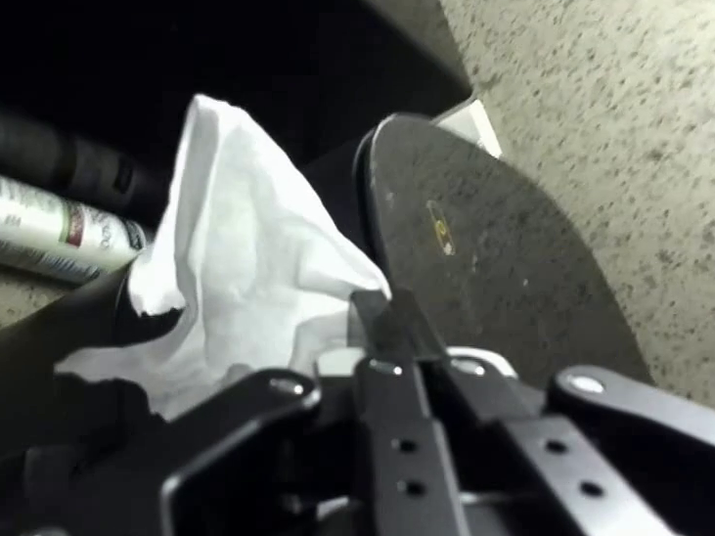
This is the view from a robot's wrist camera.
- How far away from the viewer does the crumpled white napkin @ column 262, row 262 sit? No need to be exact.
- 7 inches
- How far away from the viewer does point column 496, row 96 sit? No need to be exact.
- 22 inches
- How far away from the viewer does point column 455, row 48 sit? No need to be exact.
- 20 inches
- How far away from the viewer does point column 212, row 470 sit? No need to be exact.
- 4 inches
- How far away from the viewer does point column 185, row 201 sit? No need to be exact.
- 7 inches
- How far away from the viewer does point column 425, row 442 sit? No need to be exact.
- 4 inches
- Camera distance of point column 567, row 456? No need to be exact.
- 4 inches
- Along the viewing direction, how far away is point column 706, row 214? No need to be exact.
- 18 inches
